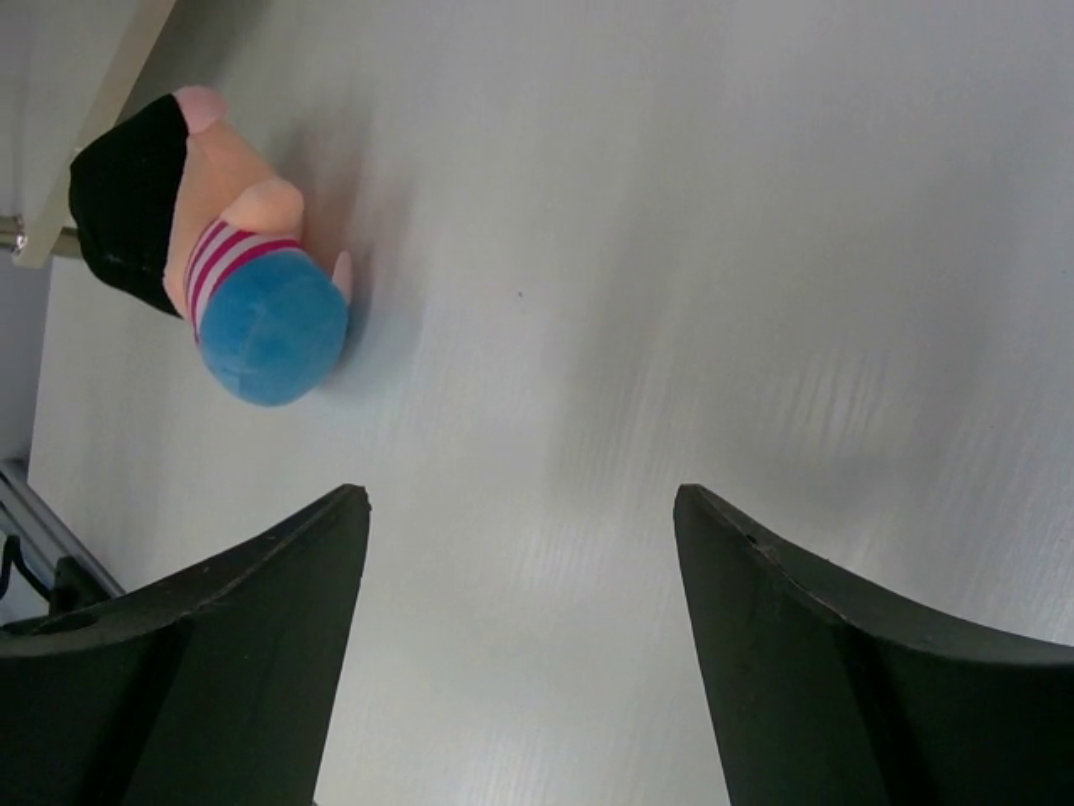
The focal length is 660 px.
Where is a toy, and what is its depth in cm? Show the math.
Location: (188, 222)
Edge pixels: (112, 132), (320, 380)
Span in pixels = √((320 - 112)² + (380 - 132)²) = 324 px
Physical span ≈ 15.8 cm
Depth = focal length · physical span / span in pixels = 660 · 15.8 / 324 = 32.2 cm
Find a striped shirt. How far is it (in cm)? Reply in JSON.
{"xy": [225, 247], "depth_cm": 30.6}
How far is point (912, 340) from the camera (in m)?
0.200
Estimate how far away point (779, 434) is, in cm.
22.3
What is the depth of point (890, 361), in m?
0.203
